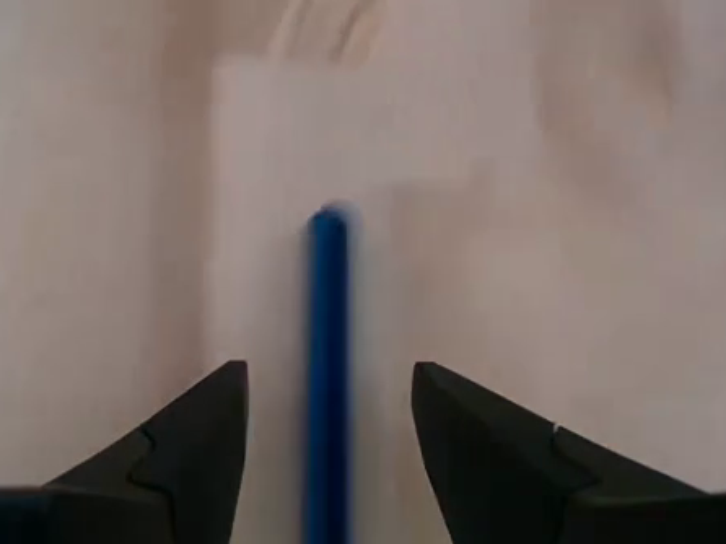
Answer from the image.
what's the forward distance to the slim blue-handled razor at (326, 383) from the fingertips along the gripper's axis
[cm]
1.4 centimeters

